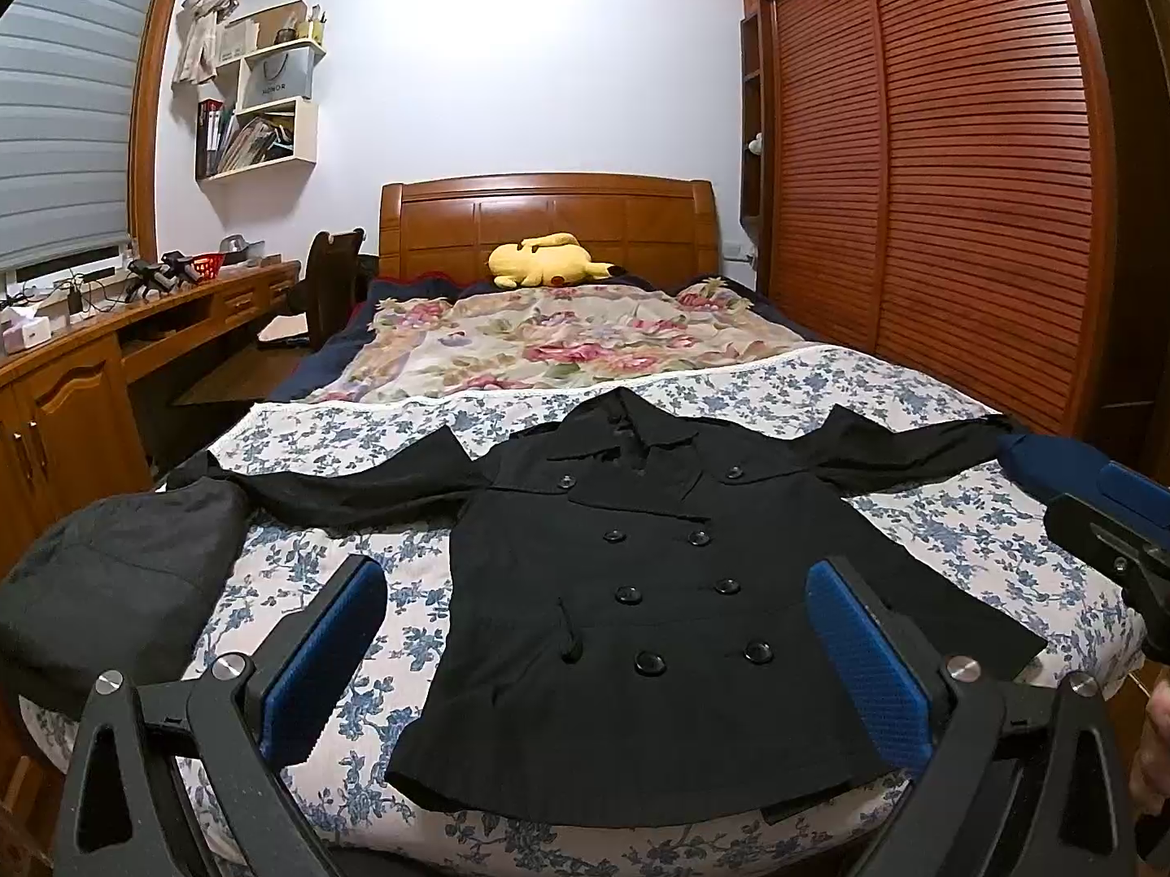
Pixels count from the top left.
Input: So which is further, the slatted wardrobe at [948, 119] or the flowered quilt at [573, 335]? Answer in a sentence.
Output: That's the flowered quilt.
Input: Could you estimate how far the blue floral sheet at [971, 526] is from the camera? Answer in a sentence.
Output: Its depth is about 483 mm.
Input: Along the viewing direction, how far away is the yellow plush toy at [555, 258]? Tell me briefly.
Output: Roughly 1794 mm from the viewpoint.
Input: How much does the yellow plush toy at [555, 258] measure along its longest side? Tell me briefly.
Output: Somewhere around 369 mm.
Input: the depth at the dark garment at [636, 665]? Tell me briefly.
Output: Maybe 322 mm.
